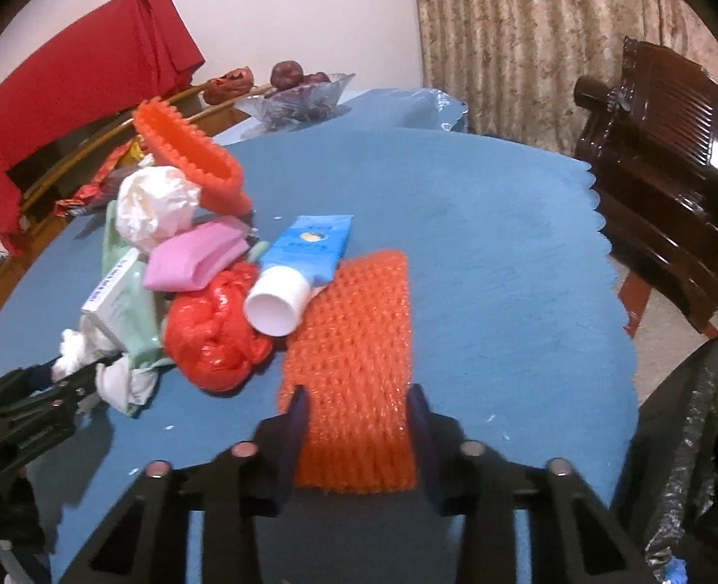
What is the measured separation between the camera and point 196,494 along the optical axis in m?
0.06

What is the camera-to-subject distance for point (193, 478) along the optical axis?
2.41 inches

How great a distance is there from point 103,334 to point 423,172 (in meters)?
0.31

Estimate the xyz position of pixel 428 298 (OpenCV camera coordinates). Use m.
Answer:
(0.040, 0.003, 0.170)

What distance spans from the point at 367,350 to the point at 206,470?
9.0cm

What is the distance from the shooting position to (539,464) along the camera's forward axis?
0.314 feet

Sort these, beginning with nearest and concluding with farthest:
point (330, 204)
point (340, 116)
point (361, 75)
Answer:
1. point (330, 204)
2. point (340, 116)
3. point (361, 75)

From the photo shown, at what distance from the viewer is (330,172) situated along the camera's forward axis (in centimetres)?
31.7

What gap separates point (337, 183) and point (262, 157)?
0.19m

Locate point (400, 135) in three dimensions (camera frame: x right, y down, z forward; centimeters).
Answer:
(5.4, -20.4, 35.1)

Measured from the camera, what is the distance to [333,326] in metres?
0.15

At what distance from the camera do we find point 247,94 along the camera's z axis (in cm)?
108.6

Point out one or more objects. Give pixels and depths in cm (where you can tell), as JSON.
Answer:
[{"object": "white cap", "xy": [278, 300], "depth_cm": 13.2}, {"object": "flat orange foam net", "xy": [352, 334]}, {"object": "dark wooden chair", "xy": [666, 176]}, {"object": "black bag", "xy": [690, 446]}]

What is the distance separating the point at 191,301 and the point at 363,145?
1.000ft

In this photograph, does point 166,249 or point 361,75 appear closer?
point 166,249

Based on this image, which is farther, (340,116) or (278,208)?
(340,116)

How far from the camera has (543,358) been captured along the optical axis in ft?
0.43

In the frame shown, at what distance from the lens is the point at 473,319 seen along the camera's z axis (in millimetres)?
156
